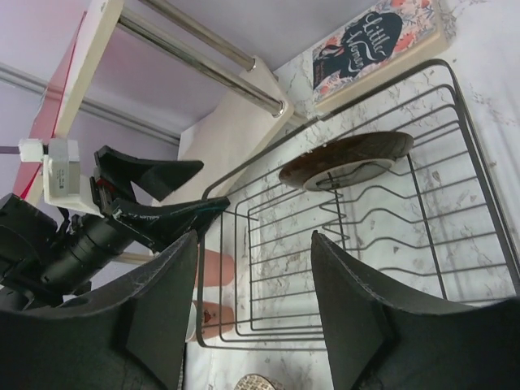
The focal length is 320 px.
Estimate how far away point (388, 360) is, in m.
0.06
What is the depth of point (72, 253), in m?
0.33
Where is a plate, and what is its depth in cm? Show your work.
Pixel: (353, 160)
Endpoints: (280, 180), (412, 143)
Size in pixels = sqrt((412 - 280)^2 + (180 - 143)^2) = 137 px
True size: about 15.1 cm
Distance = focal length * true size / size in pixels = 320 * 15.1 / 137 = 35.3 cm
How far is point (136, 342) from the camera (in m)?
0.07
